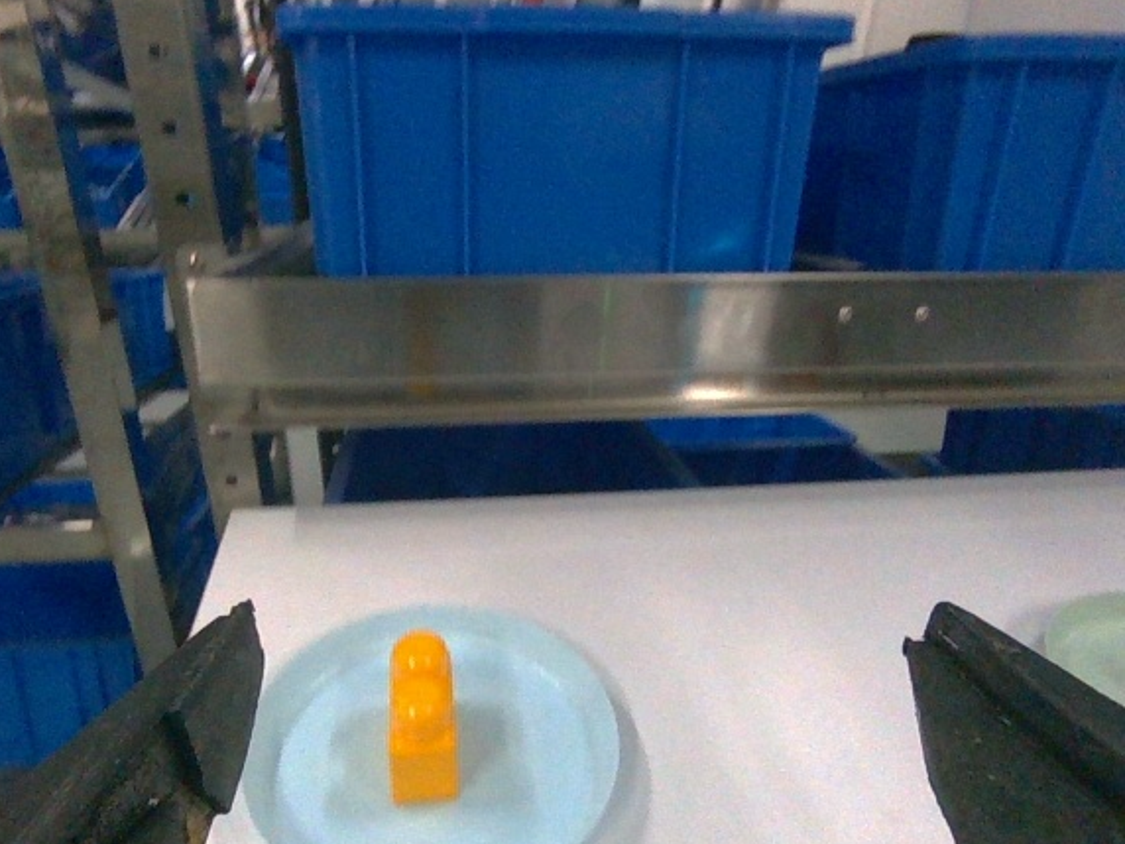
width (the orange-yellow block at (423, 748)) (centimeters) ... 2.9
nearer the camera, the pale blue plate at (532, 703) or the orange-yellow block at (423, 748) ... orange-yellow block
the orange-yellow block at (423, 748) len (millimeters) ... 78
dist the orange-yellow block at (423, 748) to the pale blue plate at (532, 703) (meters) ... 0.086
